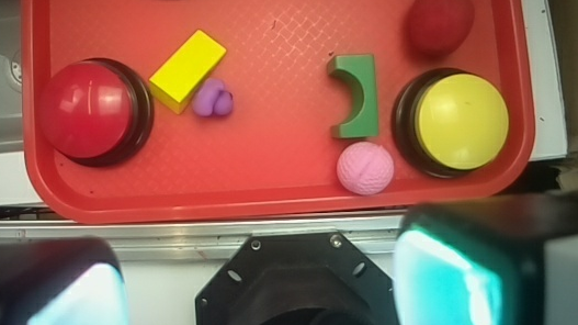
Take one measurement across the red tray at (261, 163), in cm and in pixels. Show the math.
Actual size: about 43.8 cm
Edges: (23, 44), (523, 36)
Size in pixels = sqrt((523 - 23)^2 + (44 - 36)^2) = 500 px
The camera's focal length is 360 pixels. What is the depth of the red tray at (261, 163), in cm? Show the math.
Distance from the camera = focal length * actual size / size in pixels = 360 * 43.8 / 500 = 31.5 cm
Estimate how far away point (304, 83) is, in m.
0.318
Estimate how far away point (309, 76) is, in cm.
31.9
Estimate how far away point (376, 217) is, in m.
0.314
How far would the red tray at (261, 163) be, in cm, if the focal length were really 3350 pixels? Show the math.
Distance from the camera = focal length * actual size / size in pixels = 3350 * 43.8 / 500 = 293.5 cm
